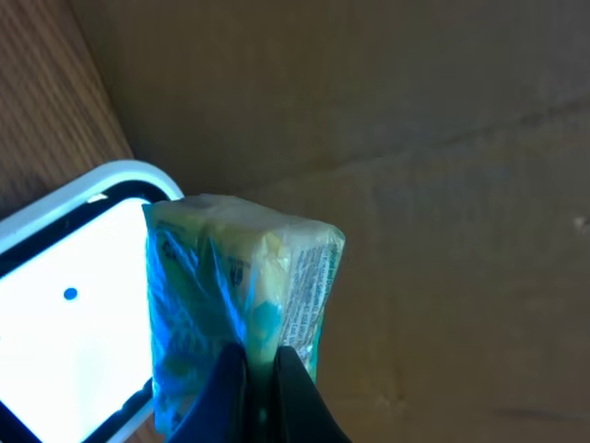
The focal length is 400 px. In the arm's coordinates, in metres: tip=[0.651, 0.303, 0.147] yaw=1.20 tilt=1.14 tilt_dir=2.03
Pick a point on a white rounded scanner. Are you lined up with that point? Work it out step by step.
White rounded scanner: pixel (17, 332)
Going straight down, the gripper lands at: (89, 357)
Gap right in the picture ≈ -0.023 m
Gap up in the picture ≈ 0.007 m
Picture right, in the arm's axes = (cos(yaw), sin(yaw)) = (cos(1.20), sin(1.20)) = (0.362, 0.932)
Picture up, in the arm's axes = (-sin(yaw), cos(yaw)) = (-0.932, 0.362)
Move = gap right * picture right + gap up * picture up = -0.023 * (0.362, 0.932) + 0.007 * (-0.932, 0.362) = (-0.015, -0.019) m
Goal = tip + move = (0.651, 0.303) + (-0.015, -0.019) = (0.636, 0.284) m
Length of the move = sqrt((-0.015)^2 + (-0.019)^2) = 0.024 m
Lined up (within 0.02 m)? 0.024 >= 0.02, so no
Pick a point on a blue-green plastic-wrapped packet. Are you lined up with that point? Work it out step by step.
Blue-green plastic-wrapped packet: pixel (239, 289)
Going straight down, the gripper lands at: (89, 357)
Gap right in the picture ≈ -0.016 m, after correcting for the viewing angle (in raw pixels, the point is right of the landing spot)
Gap up in the picture ≈ 0.015 m
Picture right, in the arm's axes = (cos(yaw), sin(yaw)) = (cos(1.20), sin(1.20)) = (0.362, 0.932)
Picture up, in the arm's axes = (-sin(yaw), cos(yaw)) = (-0.932, 0.362)
Move = gap right * picture right + gap up * picture up = -0.016 * (0.362, 0.932) + 0.015 * (-0.932, 0.362) = (-0.020, -0.009) m
Goal = tip + move = (0.651, 0.303) + (-0.020, -0.009) = (0.631, 0.294) m
Length of the move = sqrt((-0.020)^2 + (-0.009)^2) = 0.022 m
Lined up (within 0.02 m)? 0.022 >= 0.02, so no
